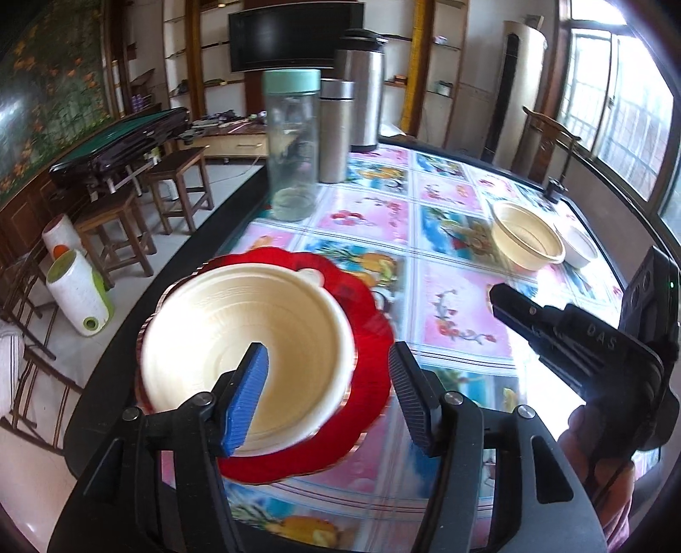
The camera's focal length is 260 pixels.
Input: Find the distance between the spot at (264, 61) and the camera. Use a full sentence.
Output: The spot at (264, 61) has a depth from the camera of 176.1 cm.
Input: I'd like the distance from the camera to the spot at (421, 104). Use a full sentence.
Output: The depth of the spot at (421, 104) is 183.8 cm.
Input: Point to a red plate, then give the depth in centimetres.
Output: (362, 306), 21.7 cm
